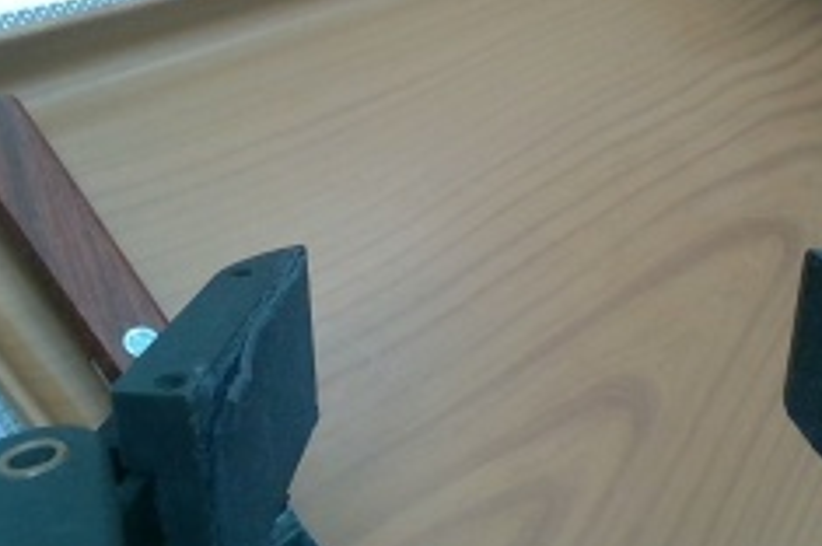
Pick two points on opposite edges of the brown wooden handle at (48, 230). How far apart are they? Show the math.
Physical span ~ 1.3 cm
Opposite edges: (26, 246), (86, 204)
Span in pixels = sqrt((86 - 26)**2 + (246 - 204)**2) = 73 px
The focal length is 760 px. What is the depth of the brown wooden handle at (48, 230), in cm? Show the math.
Depth = focal length * physical span / span in pixels = 760 * 1.3 / 73 = 13.5 cm
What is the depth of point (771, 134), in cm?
27.5
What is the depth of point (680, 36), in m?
0.285
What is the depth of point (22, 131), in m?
0.146
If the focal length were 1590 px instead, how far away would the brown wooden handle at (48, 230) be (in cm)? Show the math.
Depth = focal length * physical span / span in pixels = 1590 * 1.3 / 73 = 28.3 cm
